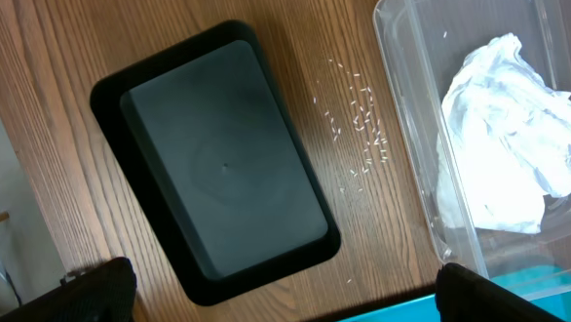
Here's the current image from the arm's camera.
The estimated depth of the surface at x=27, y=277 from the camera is 123.7 cm.
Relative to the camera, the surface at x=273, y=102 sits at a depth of 36.0 cm.
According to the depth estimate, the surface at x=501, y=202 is 34.6 cm from the camera.
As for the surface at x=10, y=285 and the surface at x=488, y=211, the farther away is the surface at x=10, y=285.
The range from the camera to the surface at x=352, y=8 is 34.5 cm.
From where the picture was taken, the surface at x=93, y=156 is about 37.5 cm away.
